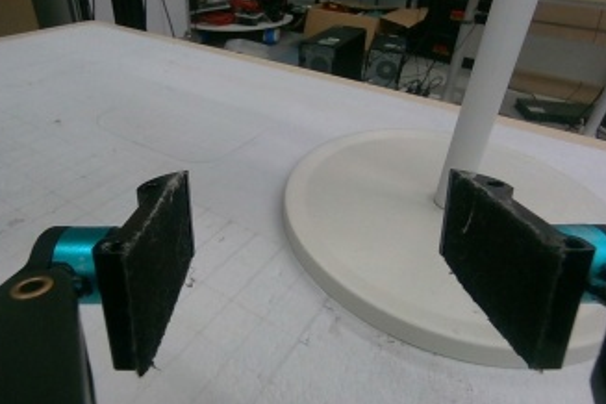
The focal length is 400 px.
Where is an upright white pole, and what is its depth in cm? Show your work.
Location: (492, 73)
Endpoints: (470, 76), (507, 89)
Size in pixels = sqrt((507 - 470)^2 + (89 - 76)^2) = 39 px
Actual size: about 1.9 cm
Depth = focal length * actual size / size in pixels = 400 * 1.9 / 39 = 19.5 cm
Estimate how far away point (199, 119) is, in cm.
37.0
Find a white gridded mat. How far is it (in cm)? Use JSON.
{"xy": [23, 119], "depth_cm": 36.2}
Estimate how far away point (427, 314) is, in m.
0.18
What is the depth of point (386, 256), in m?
0.21
